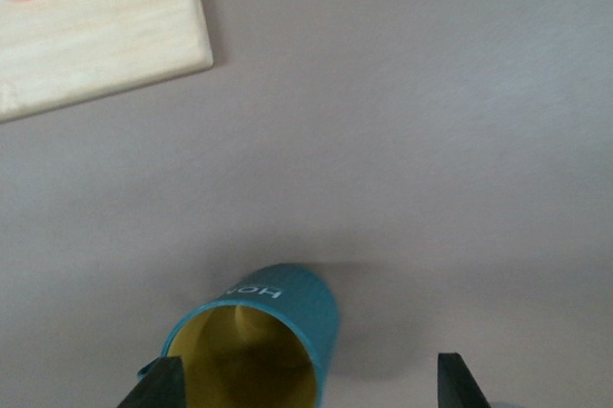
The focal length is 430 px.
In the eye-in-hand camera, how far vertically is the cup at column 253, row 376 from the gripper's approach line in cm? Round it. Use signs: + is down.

6

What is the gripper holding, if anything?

The gripper doesn't appear to be holding anything, as its fingers are spread apart.

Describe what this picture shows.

A blue-green cup with a yellow inside and pale lettering sits on a plain greyish surface near two dark gripper fingers, with the corner of a light wooden board at the top left.

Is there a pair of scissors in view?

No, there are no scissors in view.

